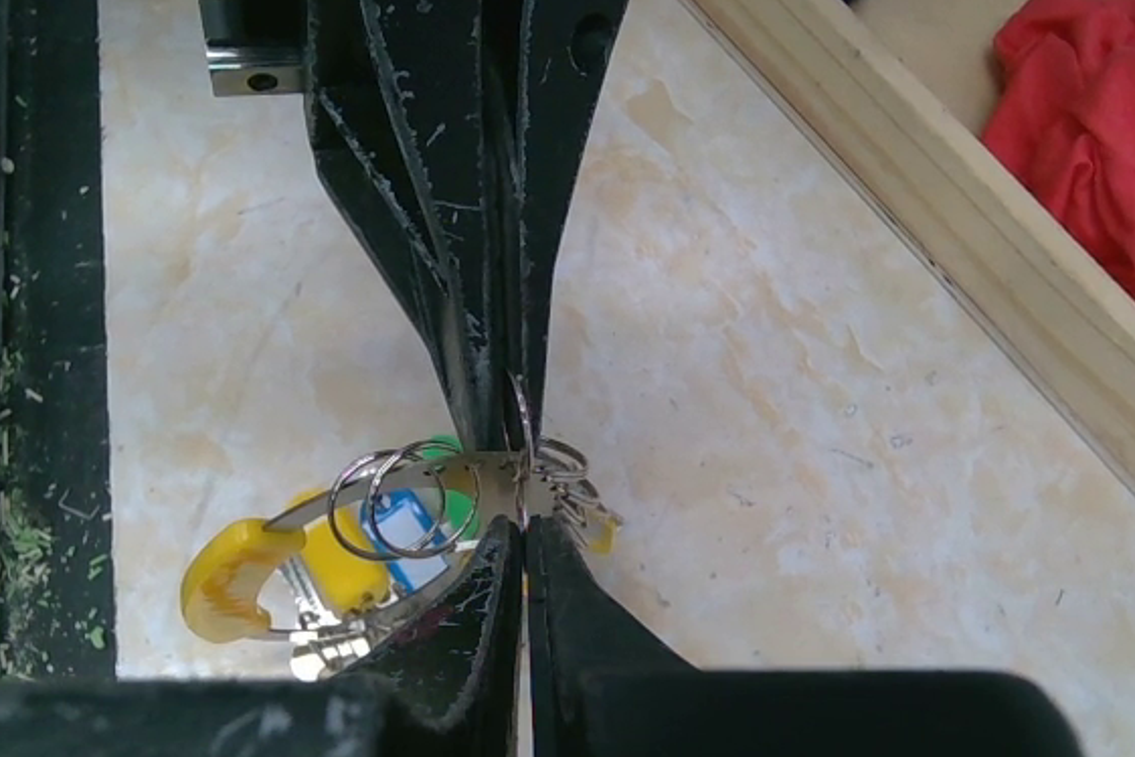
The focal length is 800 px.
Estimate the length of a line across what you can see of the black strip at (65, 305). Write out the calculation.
Real span ≈ 3.7 cm
Opposite edges: (7, 305), (102, 305)
Span in the image = 102 − 7 = 95 px
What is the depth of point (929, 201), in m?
0.357
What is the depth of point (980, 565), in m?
0.327
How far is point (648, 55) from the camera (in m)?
0.389
